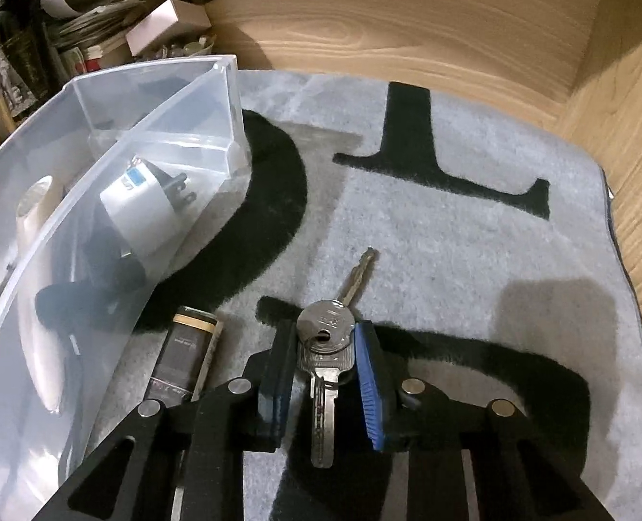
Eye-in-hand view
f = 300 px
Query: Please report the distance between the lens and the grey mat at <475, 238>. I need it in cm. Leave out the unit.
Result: 15.8
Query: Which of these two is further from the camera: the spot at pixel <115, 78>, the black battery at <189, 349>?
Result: spot at pixel <115, 78>
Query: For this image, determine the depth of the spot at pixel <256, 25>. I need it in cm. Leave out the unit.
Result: 25.7
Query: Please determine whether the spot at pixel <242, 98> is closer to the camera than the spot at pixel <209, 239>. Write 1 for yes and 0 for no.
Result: 0
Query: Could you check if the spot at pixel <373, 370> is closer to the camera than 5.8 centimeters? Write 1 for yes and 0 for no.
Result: 0
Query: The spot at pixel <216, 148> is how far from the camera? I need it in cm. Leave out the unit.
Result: 16.6
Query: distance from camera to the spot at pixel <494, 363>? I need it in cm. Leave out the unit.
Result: 11.6
